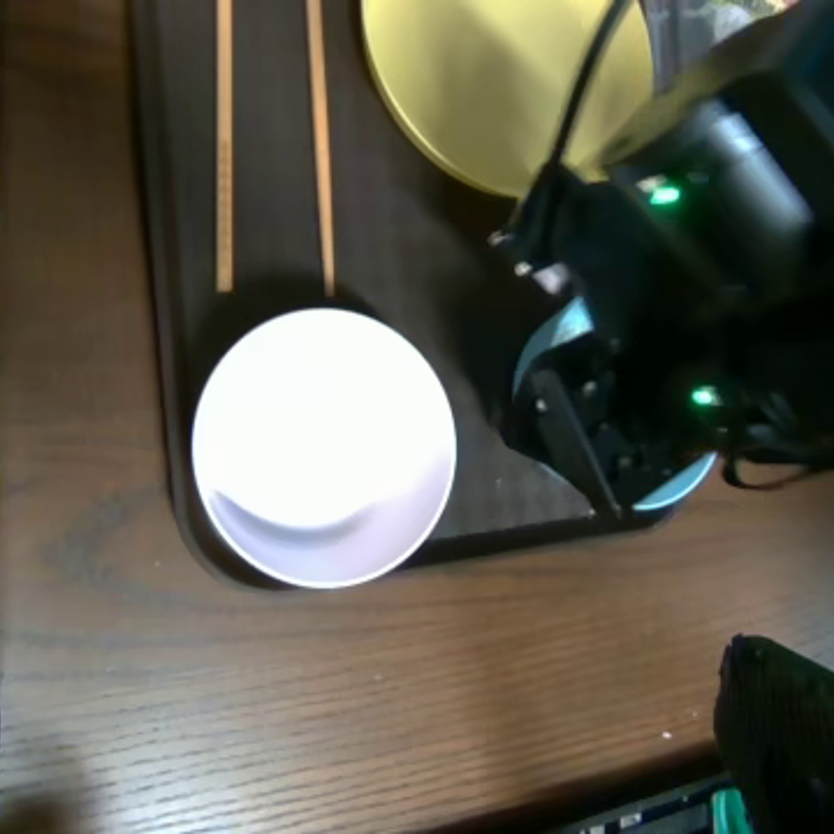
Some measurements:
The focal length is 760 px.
Is the white bowl at pixel x=325, y=432 still farther away than 14 centimeters along the line the tool tip is pointing?
A) Yes
B) No
A
Determine the left-right offset of the white bowl at pixel x=325, y=432 from the fingertips.
left: 0.8 centimeters
